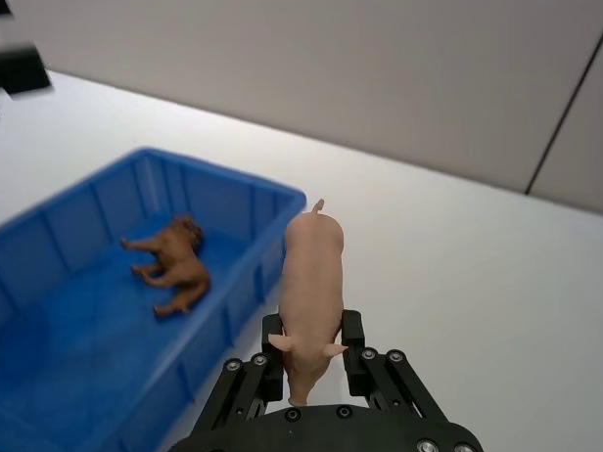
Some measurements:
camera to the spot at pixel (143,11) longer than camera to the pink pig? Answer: Yes.
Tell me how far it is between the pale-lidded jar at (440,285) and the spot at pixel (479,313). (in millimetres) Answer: Pale-lidded jar not visible.
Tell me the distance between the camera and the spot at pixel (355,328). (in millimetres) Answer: Around 161 mm.
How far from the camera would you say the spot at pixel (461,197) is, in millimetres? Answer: Around 464 mm.
